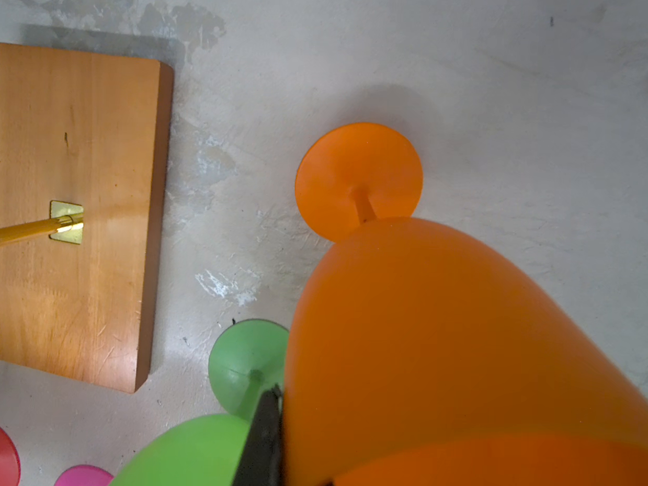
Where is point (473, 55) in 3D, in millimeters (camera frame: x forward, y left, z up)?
(216, -88, 105)

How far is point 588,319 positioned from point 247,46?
26.6 centimetres

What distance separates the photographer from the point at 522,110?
0.22 metres

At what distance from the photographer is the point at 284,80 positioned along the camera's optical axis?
8.68 inches

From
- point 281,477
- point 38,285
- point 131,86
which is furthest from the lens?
point 38,285

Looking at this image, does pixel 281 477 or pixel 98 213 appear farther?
pixel 98 213

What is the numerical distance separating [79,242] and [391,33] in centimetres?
24.1

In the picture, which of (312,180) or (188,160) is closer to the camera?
(312,180)

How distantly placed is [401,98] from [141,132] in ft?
0.54

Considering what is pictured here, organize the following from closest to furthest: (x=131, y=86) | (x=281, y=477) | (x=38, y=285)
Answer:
(x=281, y=477) → (x=131, y=86) → (x=38, y=285)

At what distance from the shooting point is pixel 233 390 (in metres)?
0.26

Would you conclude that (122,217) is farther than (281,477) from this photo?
Yes

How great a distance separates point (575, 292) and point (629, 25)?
14.5cm

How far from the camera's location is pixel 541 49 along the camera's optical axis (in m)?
0.21

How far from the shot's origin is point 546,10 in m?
0.21

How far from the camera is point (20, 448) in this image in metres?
0.28

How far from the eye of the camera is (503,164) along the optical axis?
0.744ft

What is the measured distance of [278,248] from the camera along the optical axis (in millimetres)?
241

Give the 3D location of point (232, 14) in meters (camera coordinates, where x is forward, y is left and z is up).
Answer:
(0.214, 0.060, 0.139)

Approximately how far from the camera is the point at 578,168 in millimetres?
226

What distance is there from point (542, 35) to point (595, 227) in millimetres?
110

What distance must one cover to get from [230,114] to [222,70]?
0.03m

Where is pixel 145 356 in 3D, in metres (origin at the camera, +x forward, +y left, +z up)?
(0.248, 0.131, -0.077)
